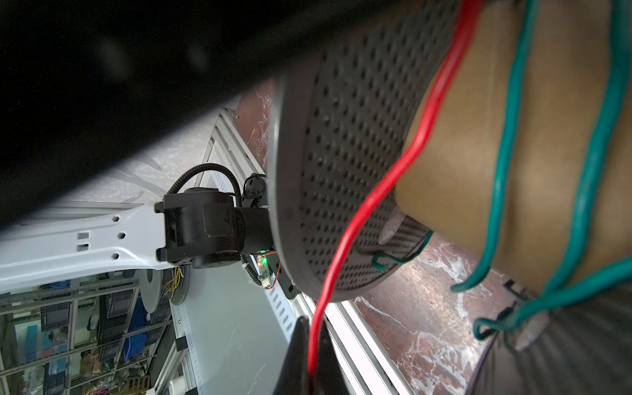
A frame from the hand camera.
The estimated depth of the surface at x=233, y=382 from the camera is 41.5 centimetres.
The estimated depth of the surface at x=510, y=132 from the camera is 6.1 centimetres.
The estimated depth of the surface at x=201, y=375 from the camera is 51.3 centimetres.
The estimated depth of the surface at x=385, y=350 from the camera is 22.5 centimetres.
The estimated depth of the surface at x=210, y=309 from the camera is 49.6 centimetres.
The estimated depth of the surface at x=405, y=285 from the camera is 21.4 centimetres.
